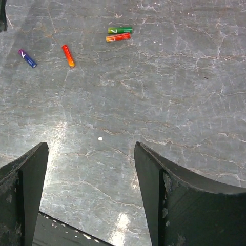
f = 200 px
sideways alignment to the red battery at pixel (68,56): 4 centimeters left.
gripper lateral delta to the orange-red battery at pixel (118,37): 5 centimeters right.
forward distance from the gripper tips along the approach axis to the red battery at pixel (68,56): 24 centimeters.
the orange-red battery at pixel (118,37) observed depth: 35 centimeters.
